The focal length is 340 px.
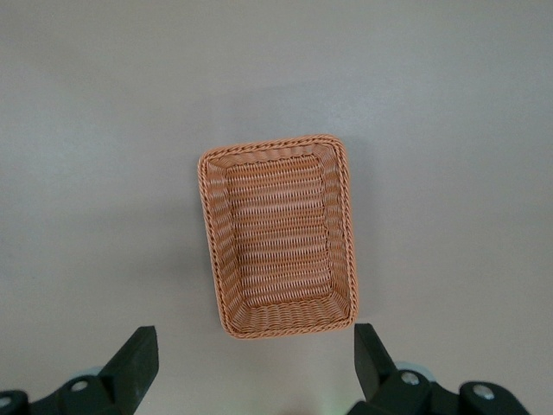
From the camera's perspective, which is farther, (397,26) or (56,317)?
(56,317)

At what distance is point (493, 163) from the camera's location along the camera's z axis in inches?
23.00

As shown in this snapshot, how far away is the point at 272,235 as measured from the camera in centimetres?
61.6

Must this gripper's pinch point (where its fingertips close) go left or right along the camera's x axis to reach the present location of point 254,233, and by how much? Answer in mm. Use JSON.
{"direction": "left", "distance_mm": 34}

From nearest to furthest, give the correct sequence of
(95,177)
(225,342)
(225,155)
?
(225,155), (95,177), (225,342)

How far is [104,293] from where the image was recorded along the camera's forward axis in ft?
2.106

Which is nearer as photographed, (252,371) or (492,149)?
(492,149)

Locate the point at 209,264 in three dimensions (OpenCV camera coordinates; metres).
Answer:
(-0.130, 0.105, 0.627)

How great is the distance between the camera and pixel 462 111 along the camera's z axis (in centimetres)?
57.1

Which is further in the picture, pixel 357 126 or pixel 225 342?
pixel 225 342

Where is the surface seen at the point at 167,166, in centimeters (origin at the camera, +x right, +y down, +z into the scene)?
(-20.0, -7.6, 60.0)

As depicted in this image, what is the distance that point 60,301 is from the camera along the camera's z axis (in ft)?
2.123

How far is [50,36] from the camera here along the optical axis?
569 mm

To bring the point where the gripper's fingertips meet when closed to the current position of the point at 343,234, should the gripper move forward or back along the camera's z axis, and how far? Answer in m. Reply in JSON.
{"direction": "forward", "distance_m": 0.397}

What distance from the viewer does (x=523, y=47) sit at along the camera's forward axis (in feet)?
1.806

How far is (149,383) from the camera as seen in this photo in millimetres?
140

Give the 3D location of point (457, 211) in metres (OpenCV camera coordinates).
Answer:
(0.323, 0.005, 0.601)

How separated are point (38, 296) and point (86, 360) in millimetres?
161

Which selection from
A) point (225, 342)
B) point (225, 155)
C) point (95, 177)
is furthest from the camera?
point (225, 342)

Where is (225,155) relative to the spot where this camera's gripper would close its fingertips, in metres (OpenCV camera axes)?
(-0.076, -0.148, 0.385)

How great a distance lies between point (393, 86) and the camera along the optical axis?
1.862ft

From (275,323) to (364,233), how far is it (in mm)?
233

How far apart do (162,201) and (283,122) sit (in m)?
0.263

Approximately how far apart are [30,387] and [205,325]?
15.42 inches

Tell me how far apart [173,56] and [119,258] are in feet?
1.243

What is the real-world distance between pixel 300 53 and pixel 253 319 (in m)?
0.481

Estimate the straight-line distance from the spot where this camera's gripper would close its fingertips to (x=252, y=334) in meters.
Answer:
0.466
